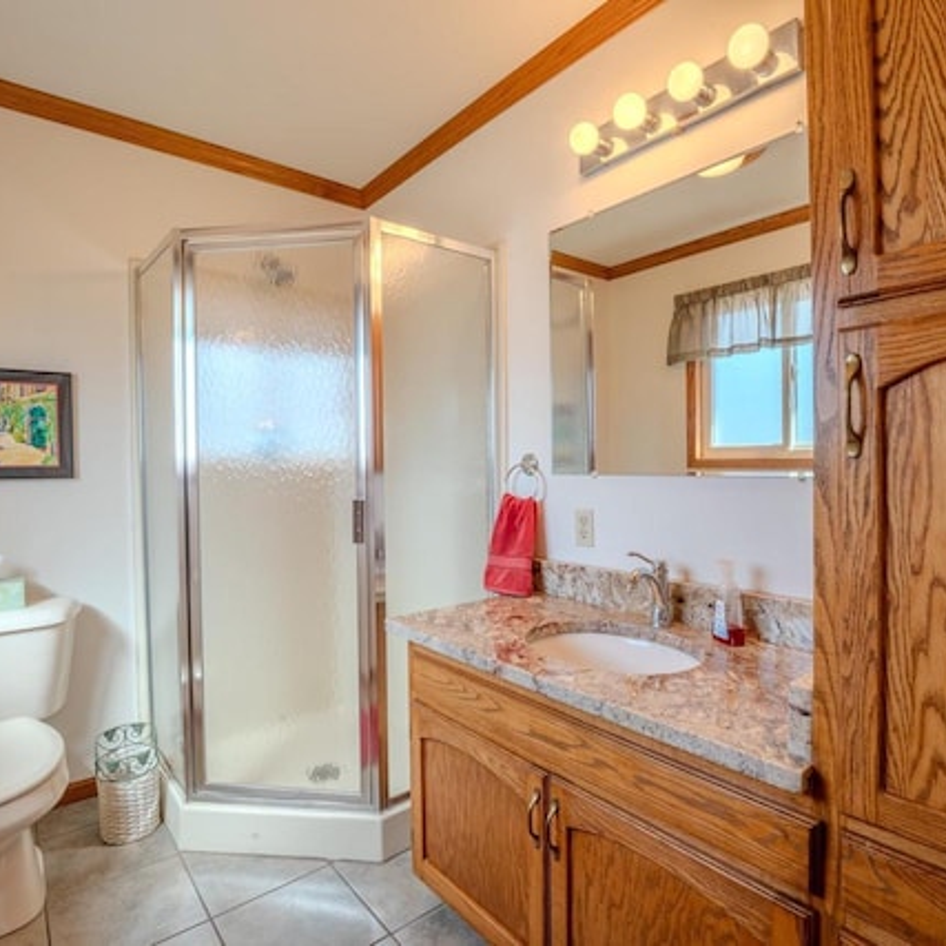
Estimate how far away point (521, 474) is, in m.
1.967
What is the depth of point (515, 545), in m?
1.890
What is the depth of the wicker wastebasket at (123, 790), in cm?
195.6
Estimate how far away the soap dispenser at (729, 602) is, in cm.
137.3
